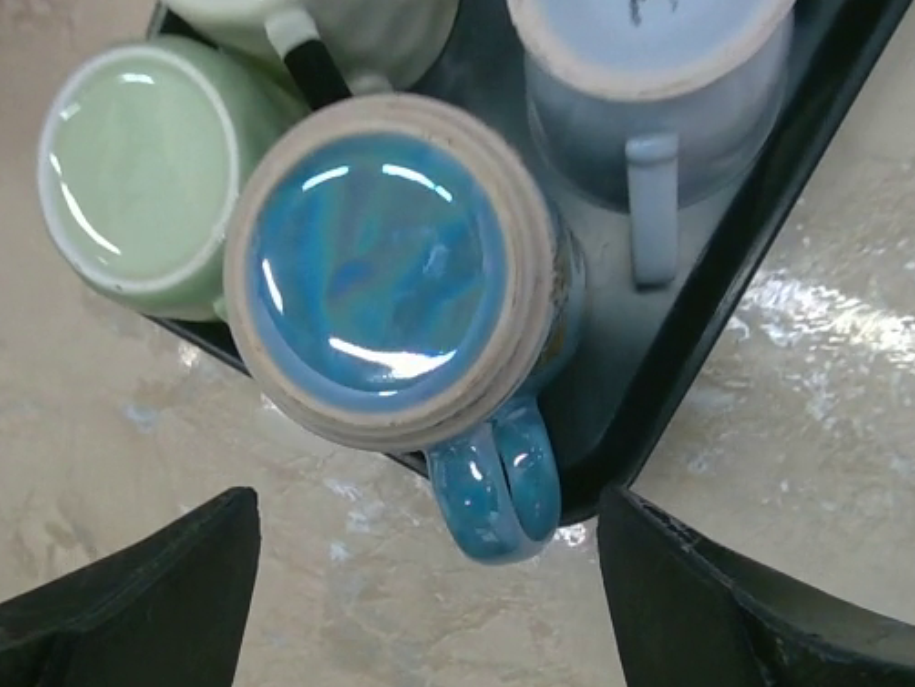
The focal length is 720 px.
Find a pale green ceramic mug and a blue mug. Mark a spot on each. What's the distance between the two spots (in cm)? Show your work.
Pale green ceramic mug: pixel (155, 135), depth: about 20.5 cm
Blue mug: pixel (403, 272), depth: about 16.1 cm
Difference in the image plane: about 8.8 cm
Depth difference = 20.5 - 16.1 = 4.4 cm
Straight-line distance = sqrt(difference in the image plane^2 + depth difference^2) = sqrt(8.8^2 + 4.4^2) = 9.8 cm
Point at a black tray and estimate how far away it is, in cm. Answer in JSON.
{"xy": [609, 405], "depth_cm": 26.5}
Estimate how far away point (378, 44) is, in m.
0.237
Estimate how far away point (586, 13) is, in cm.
16.7
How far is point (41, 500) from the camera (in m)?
0.347
